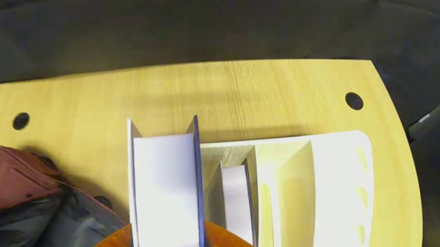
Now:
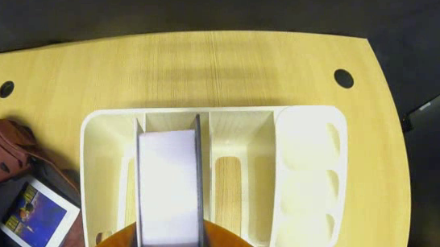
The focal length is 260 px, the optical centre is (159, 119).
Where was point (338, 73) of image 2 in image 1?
[349, 96]
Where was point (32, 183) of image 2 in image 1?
[62, 211]
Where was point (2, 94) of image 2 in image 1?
[16, 126]
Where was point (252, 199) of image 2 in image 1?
[283, 218]
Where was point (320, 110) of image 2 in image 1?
[348, 135]
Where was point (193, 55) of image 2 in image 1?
[215, 85]
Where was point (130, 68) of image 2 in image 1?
[154, 99]
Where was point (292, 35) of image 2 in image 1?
[304, 62]
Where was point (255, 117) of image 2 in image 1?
[293, 145]
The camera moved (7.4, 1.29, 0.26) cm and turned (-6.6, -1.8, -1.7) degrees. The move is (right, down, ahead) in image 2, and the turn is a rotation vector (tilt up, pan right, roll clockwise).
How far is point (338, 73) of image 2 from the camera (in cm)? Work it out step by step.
Match in image 1: (349, 96)
Lens distortion: too large to triangulate
Estimated depth ≈ 51.1 cm
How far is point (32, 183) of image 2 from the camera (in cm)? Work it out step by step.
Match in image 1: (62, 211)
Lens distortion: too large to triangulate
Estimated depth ≈ 43.7 cm
